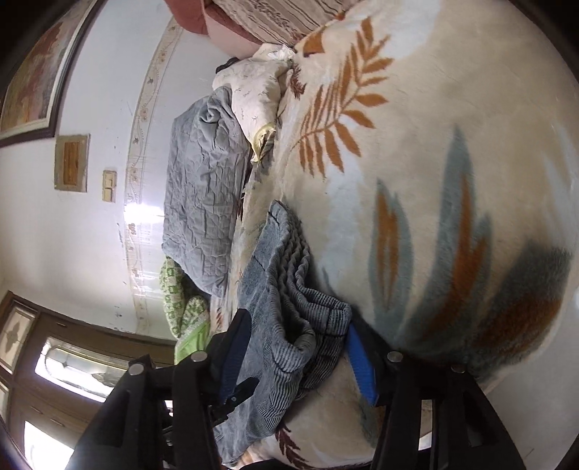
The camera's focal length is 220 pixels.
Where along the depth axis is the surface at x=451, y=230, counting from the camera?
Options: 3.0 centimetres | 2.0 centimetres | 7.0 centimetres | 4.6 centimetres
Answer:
7.0 centimetres
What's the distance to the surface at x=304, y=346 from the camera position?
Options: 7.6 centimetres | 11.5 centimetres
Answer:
11.5 centimetres
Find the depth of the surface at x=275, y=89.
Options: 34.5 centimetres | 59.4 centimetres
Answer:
34.5 centimetres
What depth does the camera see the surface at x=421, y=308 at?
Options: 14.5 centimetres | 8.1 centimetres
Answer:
8.1 centimetres
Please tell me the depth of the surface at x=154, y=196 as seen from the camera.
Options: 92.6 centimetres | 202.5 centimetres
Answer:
92.6 centimetres
